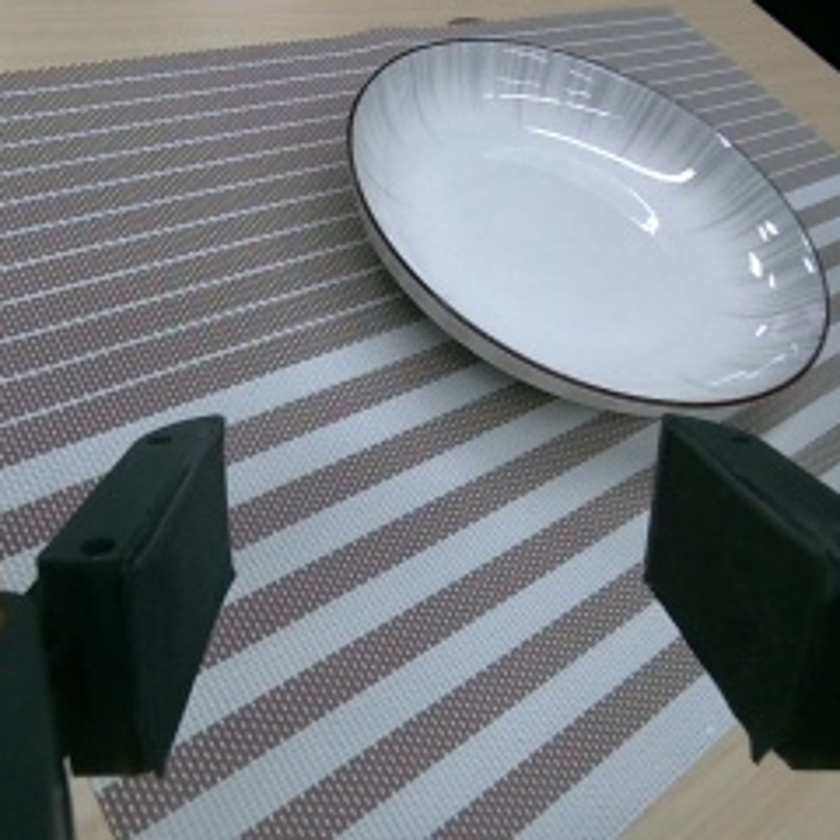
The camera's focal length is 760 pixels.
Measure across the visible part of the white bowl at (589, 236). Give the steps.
Real size ≈ 17.6 cm
Opposite edges: (352, 117), (818, 350)
Size in the image = √((818 - 352)² + (350 - 117)²) = 521 px
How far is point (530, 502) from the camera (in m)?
0.228
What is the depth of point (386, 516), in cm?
21.3
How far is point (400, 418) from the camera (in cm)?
23.2
